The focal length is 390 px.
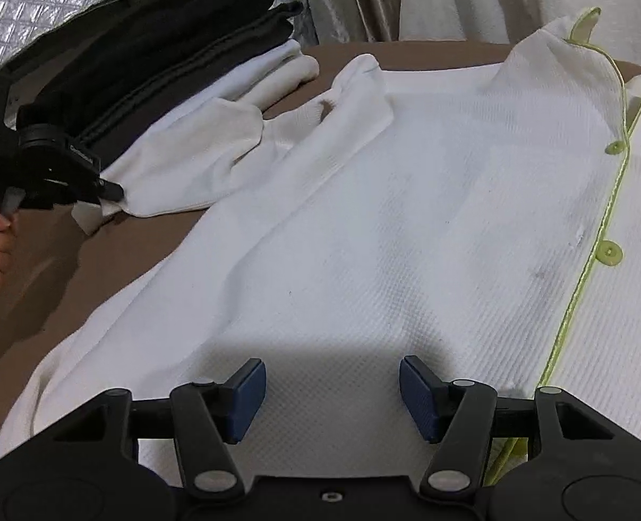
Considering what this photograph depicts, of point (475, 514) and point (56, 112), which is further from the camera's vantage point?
point (56, 112)

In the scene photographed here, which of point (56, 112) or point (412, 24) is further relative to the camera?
point (412, 24)

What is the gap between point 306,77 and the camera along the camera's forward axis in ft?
1.624

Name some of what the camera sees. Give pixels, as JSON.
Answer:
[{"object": "white shirt", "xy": [390, 239]}, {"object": "brown table", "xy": [87, 249]}]

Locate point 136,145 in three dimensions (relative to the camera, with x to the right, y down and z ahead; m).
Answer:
(-0.188, -0.118, 0.359)

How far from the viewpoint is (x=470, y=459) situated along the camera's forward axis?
0.060 m

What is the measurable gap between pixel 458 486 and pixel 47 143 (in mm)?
308

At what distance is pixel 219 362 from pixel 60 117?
322 mm

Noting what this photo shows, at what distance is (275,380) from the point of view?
142mm

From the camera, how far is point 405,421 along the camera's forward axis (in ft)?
0.392

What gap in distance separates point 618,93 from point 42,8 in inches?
42.44

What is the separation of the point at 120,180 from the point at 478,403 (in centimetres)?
37.5

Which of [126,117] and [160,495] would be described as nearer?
[160,495]

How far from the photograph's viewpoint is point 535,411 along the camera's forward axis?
76 mm

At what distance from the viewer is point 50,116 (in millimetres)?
303

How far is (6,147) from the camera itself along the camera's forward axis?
216 mm

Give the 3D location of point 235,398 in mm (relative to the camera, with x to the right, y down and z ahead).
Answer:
(-24, 38, 102)

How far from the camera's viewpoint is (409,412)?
12.1 centimetres
